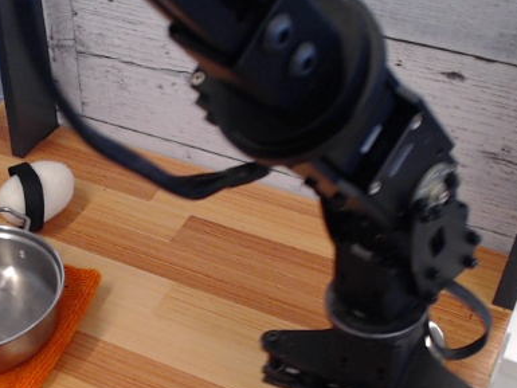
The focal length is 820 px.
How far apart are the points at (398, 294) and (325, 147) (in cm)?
11.5
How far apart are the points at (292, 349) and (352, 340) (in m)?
0.04
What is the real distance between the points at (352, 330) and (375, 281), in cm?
2.4
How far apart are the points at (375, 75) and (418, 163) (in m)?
0.06
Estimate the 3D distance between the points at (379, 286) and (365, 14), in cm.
12.2
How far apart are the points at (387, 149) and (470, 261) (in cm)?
9.5
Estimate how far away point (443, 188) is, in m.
0.27
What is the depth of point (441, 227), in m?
0.28
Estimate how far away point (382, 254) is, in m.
0.30
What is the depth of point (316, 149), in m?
0.21
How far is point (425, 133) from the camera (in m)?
0.24
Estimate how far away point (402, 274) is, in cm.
29.7
